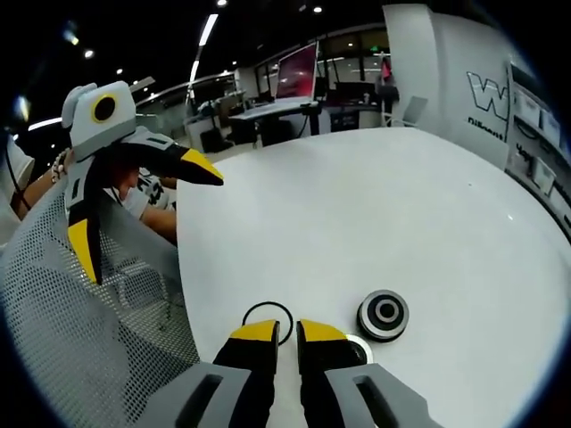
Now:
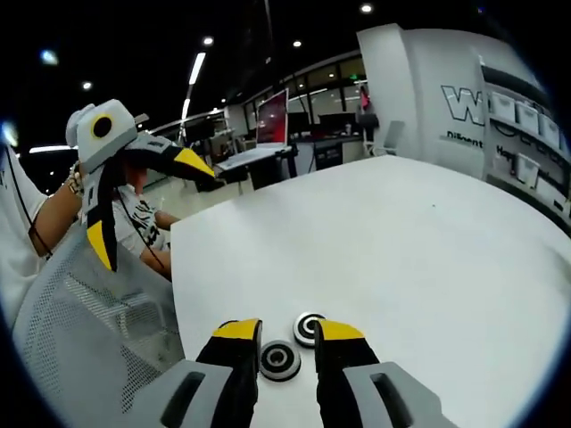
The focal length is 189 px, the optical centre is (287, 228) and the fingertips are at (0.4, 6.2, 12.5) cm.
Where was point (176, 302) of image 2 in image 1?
[182, 272]
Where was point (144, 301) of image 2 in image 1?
[143, 269]
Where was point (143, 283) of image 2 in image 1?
[139, 249]
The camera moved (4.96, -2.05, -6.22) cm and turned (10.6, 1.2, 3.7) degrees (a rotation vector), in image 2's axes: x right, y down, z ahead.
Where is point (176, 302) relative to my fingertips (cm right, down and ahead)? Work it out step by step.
In image 1: (182, 272)
Lens distortion: too large to triangulate
Estimated depth ≈ 24.0 cm
Right of the camera ≈ -17.4 cm
Down from the camera ≈ 11.6 cm
Offset = (right, down, depth) - fingertips = (-17.4, 11.6, 24.0) - (0.4, 6.2, 12.5) = (-17.8, 5.4, 11.5) cm
Is that point where the fingertips would close? no
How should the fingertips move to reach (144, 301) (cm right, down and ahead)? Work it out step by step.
In image 1: (143, 269)
Lens distortion: too large to triangulate
Estimated depth ≈ 19.6 cm
Right of the camera ≈ -20.5 cm
Down from the camera ≈ 10.5 cm
Offset = (right, down, depth) - fingertips = (-20.5, 10.5, 19.6) - (0.4, 6.2, 12.5) = (-20.9, 4.3, 7.1) cm
Is that point where the fingertips would close? no
